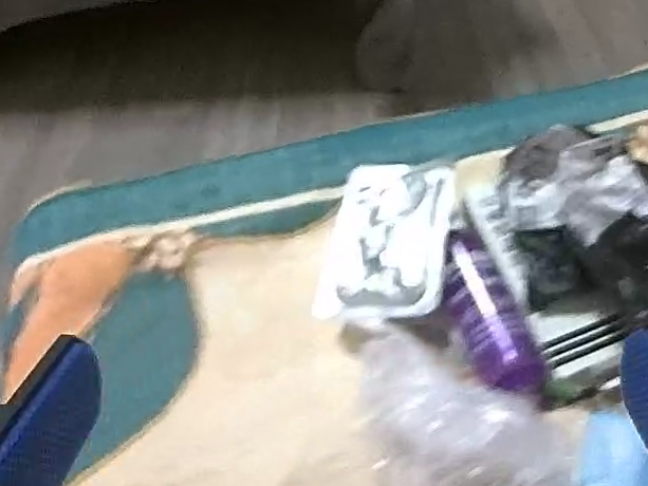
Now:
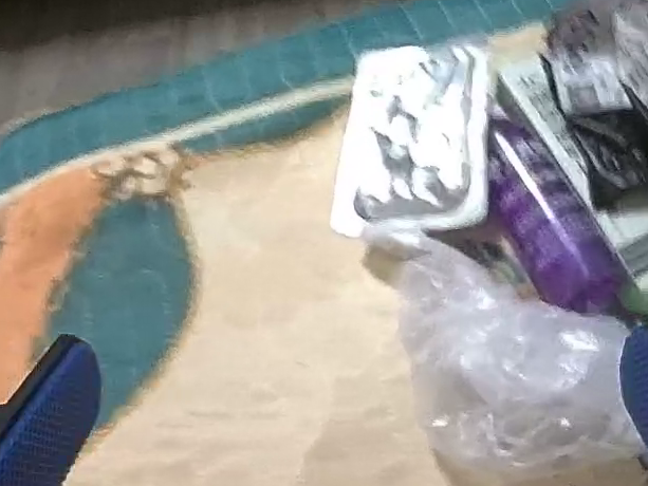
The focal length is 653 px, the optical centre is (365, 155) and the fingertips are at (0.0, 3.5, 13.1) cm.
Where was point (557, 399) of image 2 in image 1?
[474, 454]
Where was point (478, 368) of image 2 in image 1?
[413, 426]
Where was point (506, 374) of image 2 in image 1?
[435, 432]
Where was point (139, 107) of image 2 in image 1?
[164, 193]
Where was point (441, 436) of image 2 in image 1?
[381, 478]
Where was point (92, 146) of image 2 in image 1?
[122, 222]
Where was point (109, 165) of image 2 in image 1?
[136, 240]
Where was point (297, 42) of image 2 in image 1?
[301, 149]
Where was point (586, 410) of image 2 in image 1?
[496, 465]
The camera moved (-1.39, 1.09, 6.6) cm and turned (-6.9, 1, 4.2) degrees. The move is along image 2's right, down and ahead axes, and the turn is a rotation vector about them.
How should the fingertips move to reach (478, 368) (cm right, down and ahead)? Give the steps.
Same point in image 1: (413, 426)
Lens distortion: large, but it mostly cancels out here
With the camera's turn undone = (413, 426) rotated by (6.9, -1, -4.2) degrees = (416, 334)
Parallax in x = 416 - 478 = -62 px
Pixels from centre = 416 - 365 = 51 px
Depth = (focal length · move right - pixels from centre · move ahead) / parallax = (653 · (-1.39) - 51 · 6.6) / (-62) = (-907.67 - 336.6) / (-62) = -1244.27 / (-62) = 20.1 cm
Right of the camera ≈ 3.6 cm
Down from the camera ≈ 6.8 cm
Offset = (right, down, depth) - fingertips = (3.6, 6.8, 20.1) - (0.0, 3.5, 13.1) = (3.6, 3.3, 7.0) cm
Between the fingers? no
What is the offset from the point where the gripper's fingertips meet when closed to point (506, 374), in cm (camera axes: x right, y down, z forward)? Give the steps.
Same point in image 1: (435, 432)
Lens distortion: large, but it mostly cancels out here
With the camera's turn undone = (435, 432) rotated by (6.9, -1, -4.2) degrees = (437, 338)
Parallax in x = 437 - 506 = -69 px
Pixels from centre = 437 - 365 = 72 px
Depth = (focal length · move right - pixels from centre · move ahead) / parallax = (653 · (-1.39) - 72 · 6.6) / (-69) = (-907.67 - 475.2) / (-69) = -1382.87 / (-69) = 20.0 cm
Right of the camera ≈ 4.6 cm
Down from the camera ≈ 7.1 cm
Offset = (right, down, depth) - fingertips = (4.6, 7.1, 20.0) - (0.0, 3.5, 13.1) = (4.6, 3.6, 6.9) cm
Between the fingers? no
